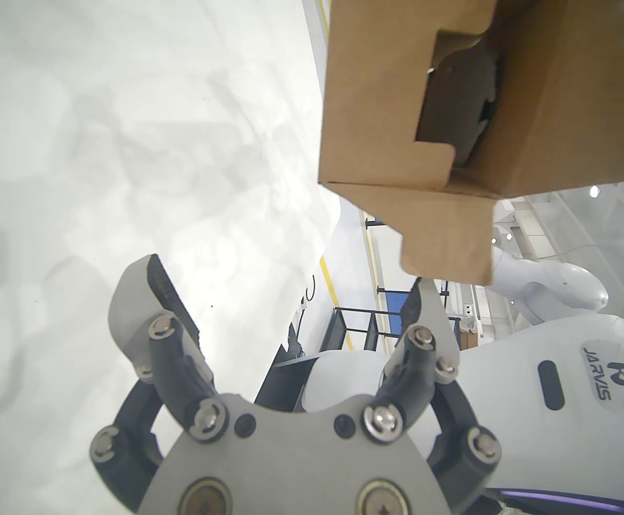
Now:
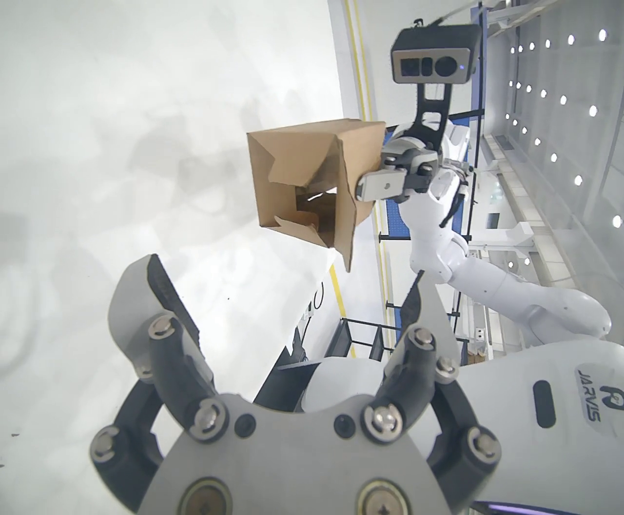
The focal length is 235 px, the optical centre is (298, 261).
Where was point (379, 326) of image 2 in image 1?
[372, 312]
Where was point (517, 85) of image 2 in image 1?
hidden
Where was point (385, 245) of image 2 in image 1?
[373, 231]
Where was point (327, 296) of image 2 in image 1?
[319, 287]
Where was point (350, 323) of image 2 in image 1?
[343, 311]
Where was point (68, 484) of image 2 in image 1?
out of view
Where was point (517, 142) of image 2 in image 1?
hidden
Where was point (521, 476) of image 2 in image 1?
[532, 461]
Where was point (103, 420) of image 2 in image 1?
[80, 459]
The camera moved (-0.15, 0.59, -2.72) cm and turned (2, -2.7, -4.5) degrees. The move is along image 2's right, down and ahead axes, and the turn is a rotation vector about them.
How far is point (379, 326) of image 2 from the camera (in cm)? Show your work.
In image 1: (372, 312)
Lens distortion: small
Corrected for the turn = (372, 312) rotated by (-2, 2.7, 4.5) degrees = (380, 328)
Shift in y = 328 − 326 = 2 px, too small to triangulate
Depth ≈ 214.7 cm
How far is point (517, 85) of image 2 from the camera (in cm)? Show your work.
In image 1: hidden, so can't triangulate
Depth ≈ 445.3 cm
